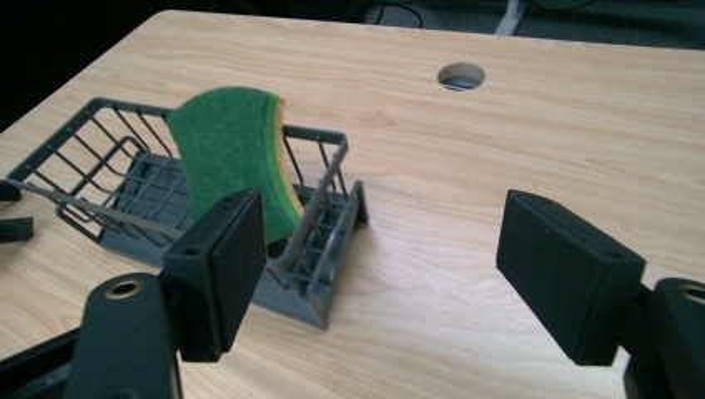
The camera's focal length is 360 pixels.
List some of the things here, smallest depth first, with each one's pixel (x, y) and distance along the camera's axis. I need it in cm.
- green sponge: [226, 138]; 21.7 cm
- gray dish rack: [112, 172]; 31.7 cm

